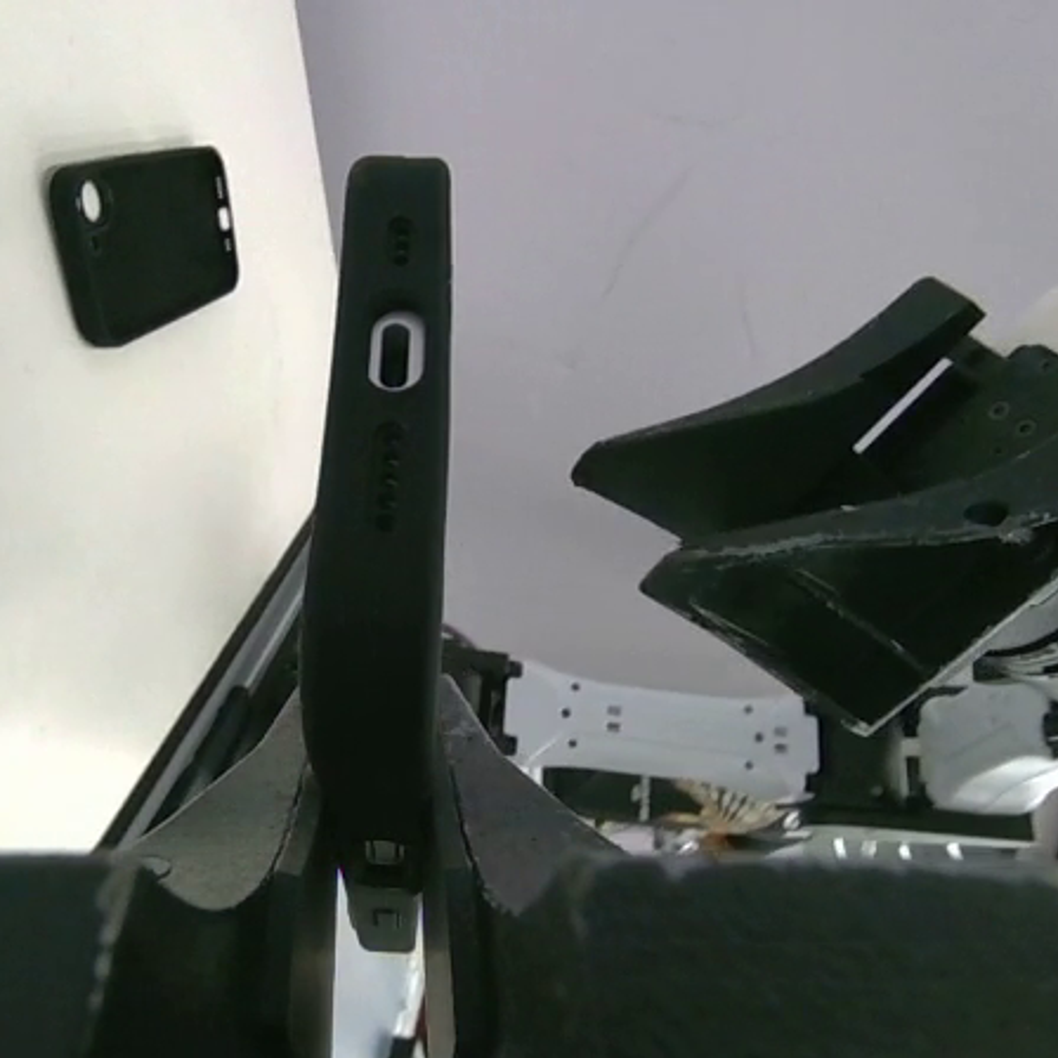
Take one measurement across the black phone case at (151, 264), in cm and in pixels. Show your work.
True size ≈ 7.4 cm
Opposite edges: (130, 158), (163, 324)
Size in the image = √((163 − 130)² + (324 − 158)²) = 169 px
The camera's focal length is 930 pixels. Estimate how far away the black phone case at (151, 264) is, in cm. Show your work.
Depth = focal length × true size / size in the image = 930 × 7.4 / 169 = 40.7 cm
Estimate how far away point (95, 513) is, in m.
0.412
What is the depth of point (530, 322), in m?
0.746
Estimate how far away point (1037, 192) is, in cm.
61.2
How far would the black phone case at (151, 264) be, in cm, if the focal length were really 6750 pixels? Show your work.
Depth = focal length × true size / size in the image = 6750 × 7.4 / 169 = 295.6 cm
